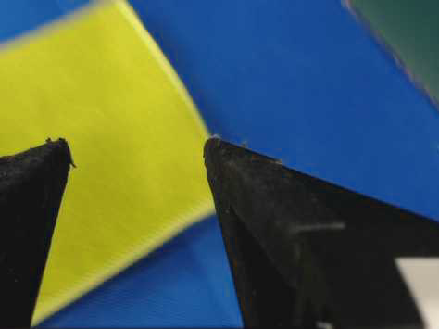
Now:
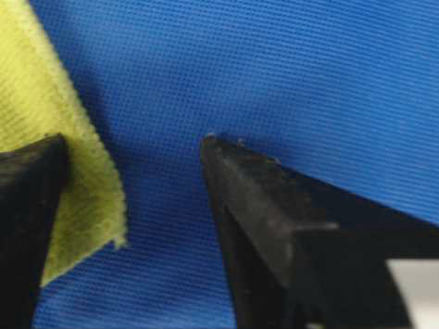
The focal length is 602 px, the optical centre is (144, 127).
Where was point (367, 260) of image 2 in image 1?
on the gripper
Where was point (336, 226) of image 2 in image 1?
on the gripper
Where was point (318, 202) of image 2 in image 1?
on the gripper
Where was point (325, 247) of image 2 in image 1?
on the gripper
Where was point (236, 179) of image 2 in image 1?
on the gripper
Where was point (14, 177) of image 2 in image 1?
on the gripper
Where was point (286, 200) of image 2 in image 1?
on the gripper
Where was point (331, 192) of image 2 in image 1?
on the gripper
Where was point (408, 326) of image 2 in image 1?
on the gripper
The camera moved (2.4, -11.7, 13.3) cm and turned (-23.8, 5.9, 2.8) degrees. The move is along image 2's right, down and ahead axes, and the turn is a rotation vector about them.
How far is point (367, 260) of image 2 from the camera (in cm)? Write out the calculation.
Same point in image 1: it moves with the camera, so can't triangulate
Estimated depth ≈ 7.8 cm
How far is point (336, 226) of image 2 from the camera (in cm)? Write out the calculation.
Same point in image 1: it moves with the camera, so can't triangulate
Estimated depth ≈ 8.7 cm
